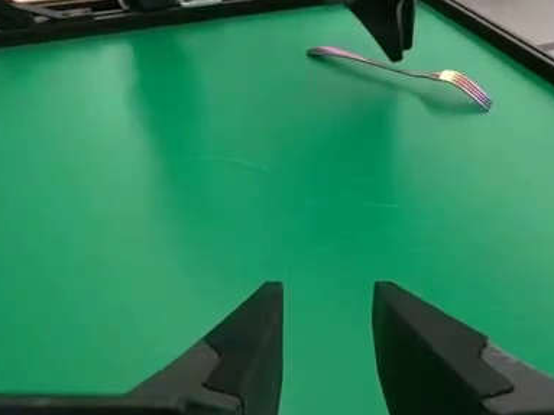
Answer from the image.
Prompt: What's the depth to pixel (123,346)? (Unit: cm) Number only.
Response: 25.8

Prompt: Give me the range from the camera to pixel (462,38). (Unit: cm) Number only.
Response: 56.7

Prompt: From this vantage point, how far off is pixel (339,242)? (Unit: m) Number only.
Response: 0.321

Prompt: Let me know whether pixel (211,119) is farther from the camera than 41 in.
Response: No.

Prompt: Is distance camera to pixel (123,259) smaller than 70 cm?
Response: Yes.

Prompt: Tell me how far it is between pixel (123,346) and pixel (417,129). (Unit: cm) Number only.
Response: 30.8

